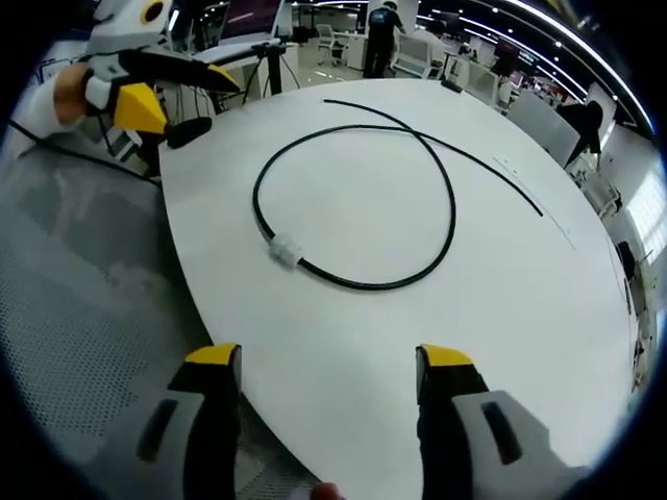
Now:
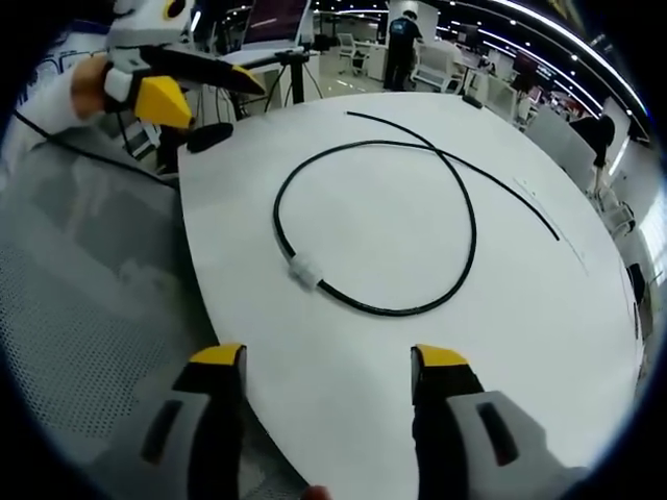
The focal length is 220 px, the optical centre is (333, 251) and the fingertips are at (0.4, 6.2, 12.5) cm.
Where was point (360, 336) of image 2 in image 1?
[343, 313]
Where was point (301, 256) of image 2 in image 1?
[280, 237]
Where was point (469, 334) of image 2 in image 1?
[454, 308]
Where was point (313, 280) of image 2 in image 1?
[293, 259]
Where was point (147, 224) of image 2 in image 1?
[132, 222]
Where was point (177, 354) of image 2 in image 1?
[170, 351]
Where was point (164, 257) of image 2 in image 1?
[150, 254]
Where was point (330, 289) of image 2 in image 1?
[311, 266]
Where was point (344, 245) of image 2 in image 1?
[323, 224]
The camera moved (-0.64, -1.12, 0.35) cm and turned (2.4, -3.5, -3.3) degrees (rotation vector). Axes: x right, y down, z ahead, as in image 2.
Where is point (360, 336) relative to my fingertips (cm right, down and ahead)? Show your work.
Match in image 1: (343, 313)
Lens distortion: too large to triangulate
Depth ~ 17.8 cm
Right of the camera ~ 2.3 cm
Down from the camera ~ 7.4 cm
From the fingertips = (right, down, depth) - fingertips = (2.3, 7.4, 17.8) - (0.4, 6.2, 12.5) = (1.9, 1.2, 5.3) cm
Between the fingers? no
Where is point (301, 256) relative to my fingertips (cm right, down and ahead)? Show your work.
Match in image 1: (280, 237)
Lens distortion: small
Without the rotation = (280, 237) rotated by (-2.4, 3.5, 3.3) degrees = (295, 244)
Shift in y = 244 - 256 = -12 px
Pixels from centre = 244 - 251 = -7 px
Depth = (focal length * move down - pixels from centre * move ahead) / shift = (220 * (-1.12) - (-7) * 0.35) / (-12) = (-246.4 - (-2.45)) / (-12) = -243.95 / (-12) = 20.3 cm
Right of the camera = (x - centre x) * depth / focal length = (301 - 333) * 20.3 / 220 = -3.0 cm
Down from the camera = (y - centre y) * depth / focal length = (256 - 251) * 20.3 / 220 = 0.5 cm
From the fingertips = (right, down, depth) - fingertips = (-3.0, 0.5, 20.3) - (0.4, 6.2, 12.5) = (-3.4, -5.7, 7.8) cm
Between the fingers? no
